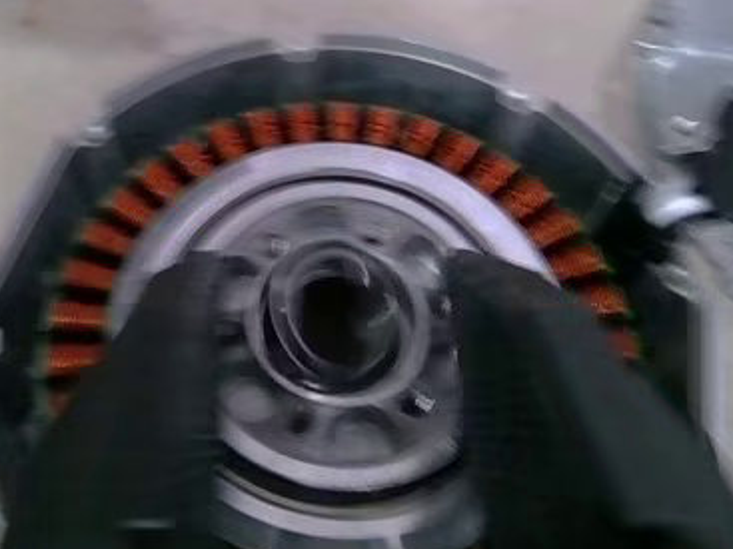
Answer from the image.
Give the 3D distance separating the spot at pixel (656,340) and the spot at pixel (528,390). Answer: 0.033 metres or so.
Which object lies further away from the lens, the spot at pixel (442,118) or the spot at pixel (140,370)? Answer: The more distant is the spot at pixel (442,118).
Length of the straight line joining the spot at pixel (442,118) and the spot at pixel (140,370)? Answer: 0.066 metres or so.
